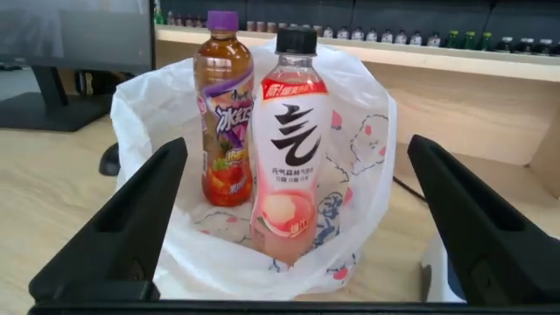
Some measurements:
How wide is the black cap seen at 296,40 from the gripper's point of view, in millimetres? 19
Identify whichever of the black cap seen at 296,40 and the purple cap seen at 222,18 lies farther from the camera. purple cap
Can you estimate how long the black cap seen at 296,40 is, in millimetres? 30
